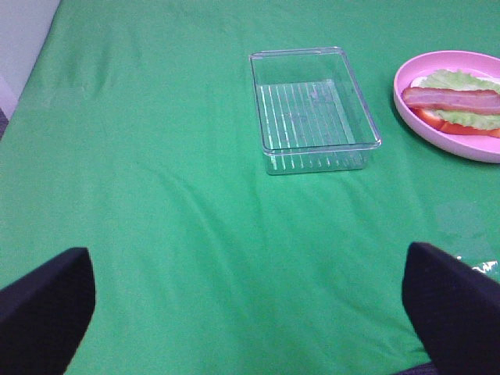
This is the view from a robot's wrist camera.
Looking at the gripper, is the round pink plate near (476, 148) off to its left or its right?

right

How far forward is the round pink plate, measured from the fingertips along where the gripper points, in mm?

322

